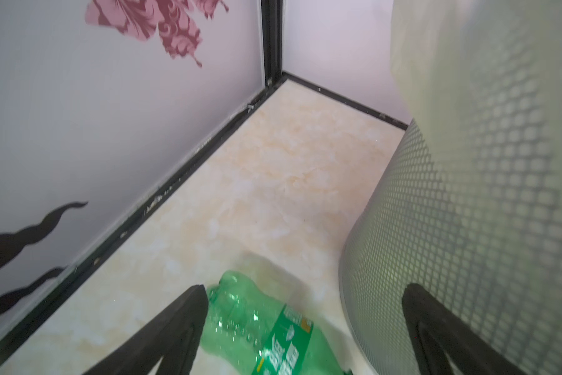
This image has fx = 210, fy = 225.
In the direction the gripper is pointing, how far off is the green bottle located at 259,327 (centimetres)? 4.4 cm
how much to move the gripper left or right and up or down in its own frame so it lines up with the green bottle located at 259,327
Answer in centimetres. 3.5 cm left, 9.7 cm down
